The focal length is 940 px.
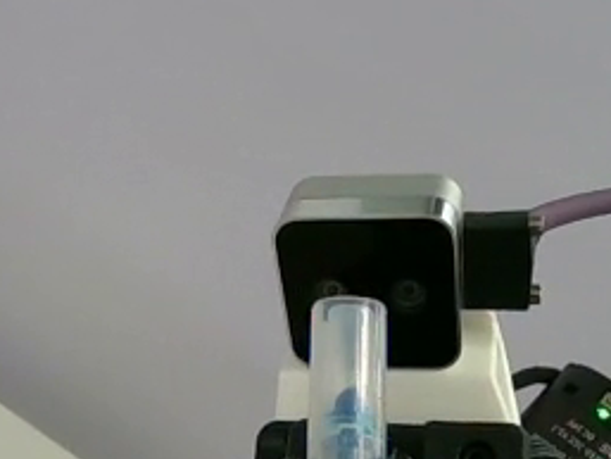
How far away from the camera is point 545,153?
0.797 meters

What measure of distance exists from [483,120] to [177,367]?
363 mm

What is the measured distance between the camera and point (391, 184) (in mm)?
226

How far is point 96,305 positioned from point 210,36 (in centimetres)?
27.3

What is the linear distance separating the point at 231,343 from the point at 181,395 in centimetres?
7.3

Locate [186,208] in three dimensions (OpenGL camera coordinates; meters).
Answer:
(-0.109, 0.018, -0.881)

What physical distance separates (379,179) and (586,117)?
1.982 feet

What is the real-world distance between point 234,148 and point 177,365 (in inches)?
8.27

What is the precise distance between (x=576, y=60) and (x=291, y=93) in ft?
0.809

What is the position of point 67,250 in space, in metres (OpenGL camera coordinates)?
(-0.228, -0.022, -0.914)

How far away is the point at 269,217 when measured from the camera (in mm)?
861

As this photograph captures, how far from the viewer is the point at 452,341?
0.223m

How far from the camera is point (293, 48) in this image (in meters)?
0.851

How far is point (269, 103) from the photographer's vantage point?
0.858 meters

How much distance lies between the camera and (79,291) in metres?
0.912

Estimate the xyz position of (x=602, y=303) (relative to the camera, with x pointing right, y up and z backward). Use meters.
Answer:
(0.254, -0.063, -0.783)

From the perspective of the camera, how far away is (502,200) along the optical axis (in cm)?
80.7

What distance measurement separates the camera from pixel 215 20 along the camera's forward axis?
87.0cm
